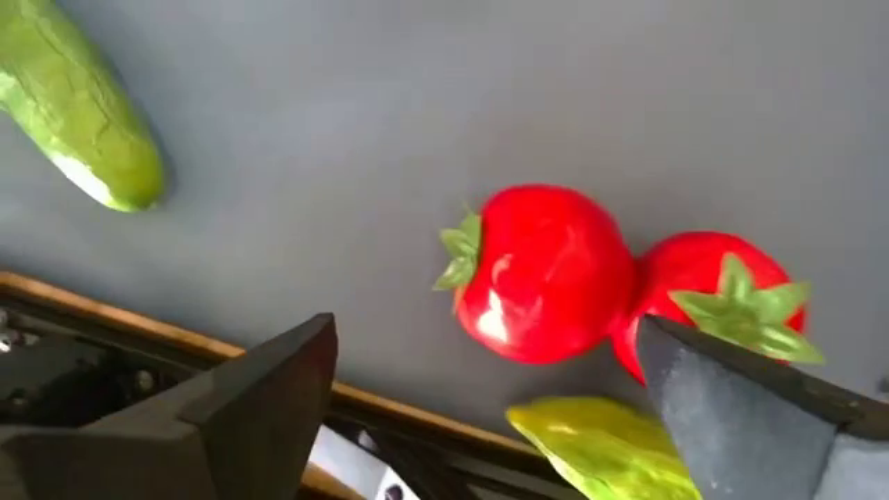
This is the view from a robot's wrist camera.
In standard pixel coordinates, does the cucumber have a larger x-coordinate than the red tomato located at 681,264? no
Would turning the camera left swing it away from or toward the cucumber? toward
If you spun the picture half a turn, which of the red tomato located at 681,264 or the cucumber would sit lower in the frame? the cucumber
